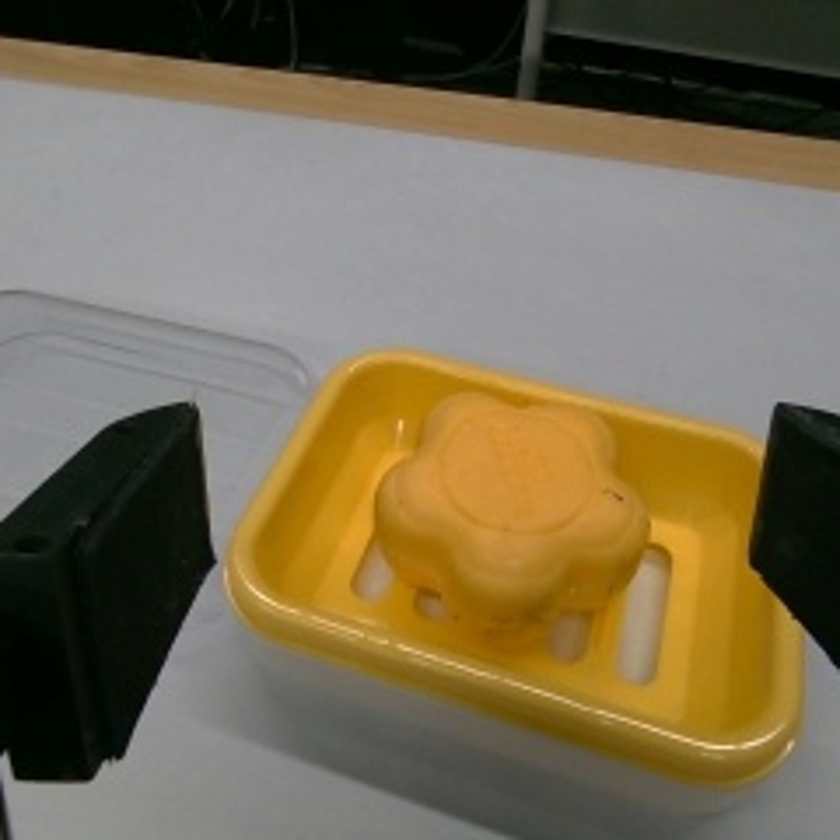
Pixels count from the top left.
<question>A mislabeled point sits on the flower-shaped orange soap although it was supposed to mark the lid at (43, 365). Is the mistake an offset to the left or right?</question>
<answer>right</answer>
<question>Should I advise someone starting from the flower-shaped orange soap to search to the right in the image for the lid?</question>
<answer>no</answer>
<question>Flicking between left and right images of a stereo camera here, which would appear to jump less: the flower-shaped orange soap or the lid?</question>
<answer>the lid</answer>
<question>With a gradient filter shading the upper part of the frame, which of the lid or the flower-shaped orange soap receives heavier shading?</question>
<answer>the lid</answer>
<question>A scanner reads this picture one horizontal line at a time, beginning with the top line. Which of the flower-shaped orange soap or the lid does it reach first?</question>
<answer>the lid</answer>
